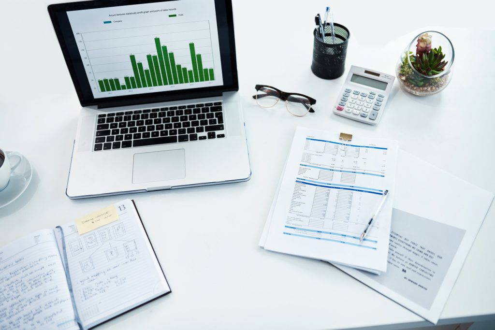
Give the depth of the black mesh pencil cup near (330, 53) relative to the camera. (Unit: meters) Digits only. 1.34
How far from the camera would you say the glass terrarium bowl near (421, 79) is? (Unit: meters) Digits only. 1.32
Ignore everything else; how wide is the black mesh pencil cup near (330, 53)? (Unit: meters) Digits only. 0.07
